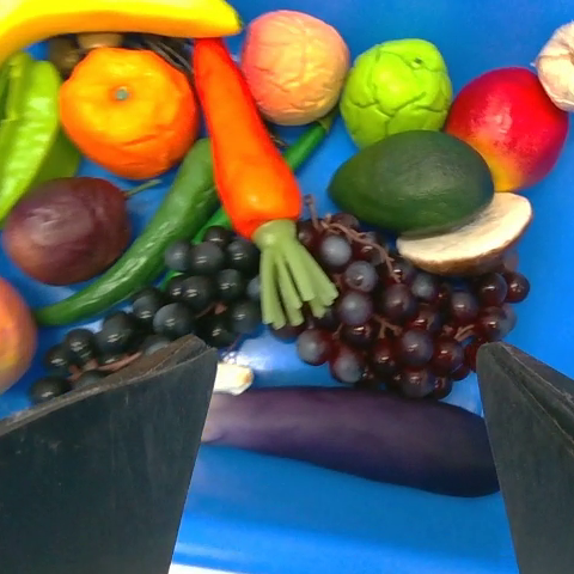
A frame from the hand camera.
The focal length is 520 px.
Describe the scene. An assortment of fruits and vegetables, which look like toy or artificial ones, is spread over a bright blue surface. Clusters of dark grapes sit near the middle, with a long purple eggplant below them and other colourful produce above. Two dark gripper fingers reach in from the lower left and right.
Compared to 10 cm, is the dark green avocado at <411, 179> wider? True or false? false
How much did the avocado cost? The photo doesn't show a price, so I can't tell.
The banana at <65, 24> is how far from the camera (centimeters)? Depth: 26.9 cm.
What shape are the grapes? Small and round
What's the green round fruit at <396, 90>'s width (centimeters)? About 6.5 cm across.
